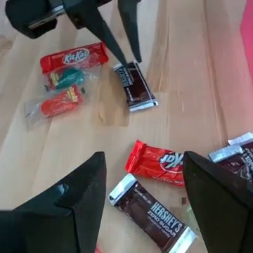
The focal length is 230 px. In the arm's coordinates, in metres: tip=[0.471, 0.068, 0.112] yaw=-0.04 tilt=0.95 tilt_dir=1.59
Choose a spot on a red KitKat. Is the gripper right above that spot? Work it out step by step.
Red KitKat: pixel (156, 161)
Going straight down, the gripper lands at: (150, 214)
Error right in the picture ≈ 0.007 m
Error up in the picture ≈ 0.046 m
Picture right, in the arm's axes = (cos(yaw), sin(yaw)) = (cos(-0.04), sin(-0.04)) = (0.999, -0.040)
Picture up, in the arm's axes = (-sin(yaw), cos(yaw)) = (0.040, 0.999)
Move = error right × picture right + error up × picture up = 0.007 × (0.999, -0.040) + 0.046 × (0.040, 0.999) = (0.009, 0.046) m
Target = tip + move = (0.471, 0.068) + (0.009, 0.046) = (0.480, 0.114) m
Distance to move = √(0.009² + 0.046²) = 0.047 m
Lined up (within 0.02 m)? 0.047 ≥ 0.02, so no
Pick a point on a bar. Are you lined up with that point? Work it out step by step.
Bar: pixel (135, 86)
Going straight down, the gripper lands at: (150, 214)
Error right in the picture ≈ -0.011 m
Error up in the picture ≈ 0.141 m
Picture right, in the arm's axes = (cos(yaw), sin(yaw)) = (cos(-0.04), sin(-0.04)) = (0.999, -0.040)
Picture up, in the arm's axes = (-sin(yaw), cos(yaw)) = (0.040, 0.999)
Move = error right × picture right + error up × picture up = -0.011 × (0.999, -0.040) + 0.141 × (0.040, 0.999) = (-0.005, 0.141) m
Target = tip + move = (0.471, 0.068) + (-0.005, 0.141) = (0.466, 0.209) m
Distance to move = √((-0.005)² + 0.141²) = 0.141 m
Lined up (within 0.02 m)? 0.141 ≥ 0.02, so no
